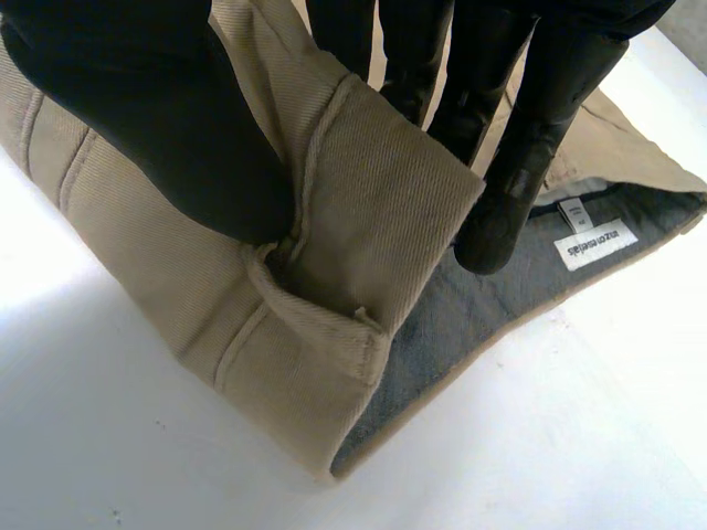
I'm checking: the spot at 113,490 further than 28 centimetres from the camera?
no
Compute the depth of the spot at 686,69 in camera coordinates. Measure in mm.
Depth: 536 millimetres.
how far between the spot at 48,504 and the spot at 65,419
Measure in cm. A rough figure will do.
They're about 2 centimetres apart.
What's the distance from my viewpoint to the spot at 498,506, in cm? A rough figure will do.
About 15 centimetres from the camera.
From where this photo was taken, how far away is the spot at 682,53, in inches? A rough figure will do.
The depth is 22 inches.
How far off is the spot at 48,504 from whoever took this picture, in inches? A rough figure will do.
Looks like 4 inches.
